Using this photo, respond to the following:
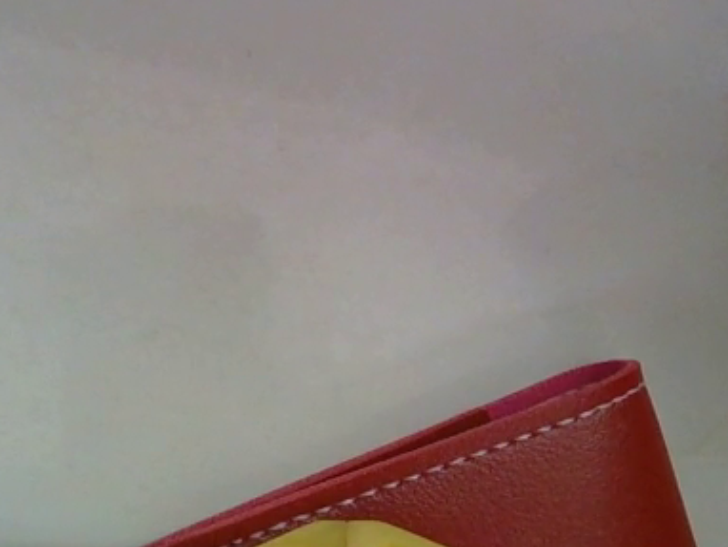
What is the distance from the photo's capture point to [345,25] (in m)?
0.10

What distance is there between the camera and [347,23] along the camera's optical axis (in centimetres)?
10.2

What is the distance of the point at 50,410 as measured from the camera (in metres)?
0.09

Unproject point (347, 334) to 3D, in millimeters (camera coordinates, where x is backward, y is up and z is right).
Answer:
(-102, -8, -2)

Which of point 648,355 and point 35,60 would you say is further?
point 648,355

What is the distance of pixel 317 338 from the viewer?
10.1 centimetres

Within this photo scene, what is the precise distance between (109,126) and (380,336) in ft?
0.15

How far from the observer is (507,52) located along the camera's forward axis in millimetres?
108

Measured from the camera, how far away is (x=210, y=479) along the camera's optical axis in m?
0.10

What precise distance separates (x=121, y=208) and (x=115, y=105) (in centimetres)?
1.3

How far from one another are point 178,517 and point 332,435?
0.02 metres

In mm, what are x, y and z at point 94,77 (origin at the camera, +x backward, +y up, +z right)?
(-94, 25, -34)

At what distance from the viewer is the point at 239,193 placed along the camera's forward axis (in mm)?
98

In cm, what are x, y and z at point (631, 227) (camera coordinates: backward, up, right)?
(-11.3, 0.7, 4.0)

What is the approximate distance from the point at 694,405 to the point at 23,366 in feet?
0.32

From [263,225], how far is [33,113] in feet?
0.10

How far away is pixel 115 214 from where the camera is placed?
9.4cm

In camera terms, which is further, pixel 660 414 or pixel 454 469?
pixel 660 414

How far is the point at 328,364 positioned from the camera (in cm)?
10.1
